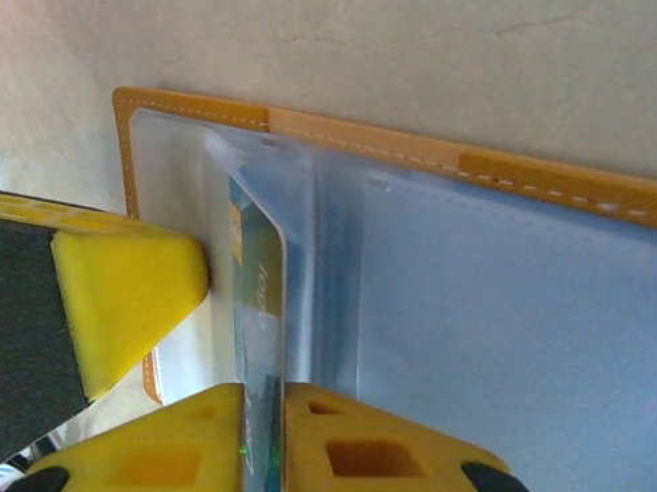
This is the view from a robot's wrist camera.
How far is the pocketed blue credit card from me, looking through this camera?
The pocketed blue credit card is at a depth of 3.9 in.
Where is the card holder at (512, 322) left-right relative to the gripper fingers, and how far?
Seen from the wrist camera, the card holder is offset from the fingertips by 1.3 in right.
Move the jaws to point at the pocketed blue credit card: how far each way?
The alignment correction needed for the pocketed blue credit card in the gripper's frame is 0.0 in left and 1.0 in up.
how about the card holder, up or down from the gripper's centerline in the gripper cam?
In my own camera frame, to point at the card holder I have to go up.
